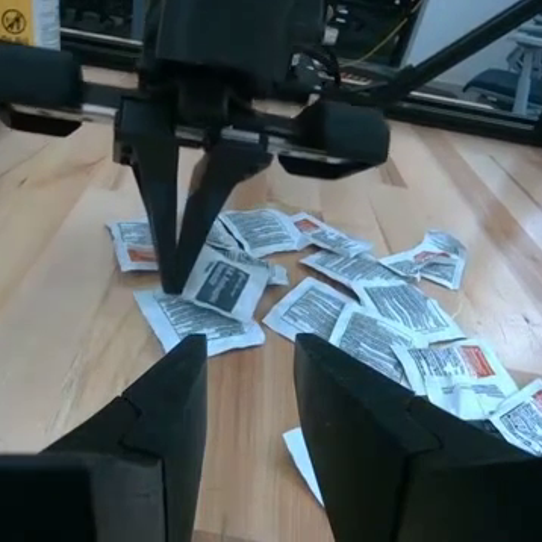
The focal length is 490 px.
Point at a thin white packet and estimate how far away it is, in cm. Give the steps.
Pixel: (324, 236)
Endpoints: (292, 221), (361, 252)
Size in pixels = √((361 − 292)² + (252 − 221)²) = 76 px
Actual size ≈ 5.4 cm
Distance = focal length × actual size ÷ size in pixels = 490 × 5.4 ÷ 76 = 34.8 cm
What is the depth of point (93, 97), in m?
0.23
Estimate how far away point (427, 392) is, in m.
0.23
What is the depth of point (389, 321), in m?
0.27
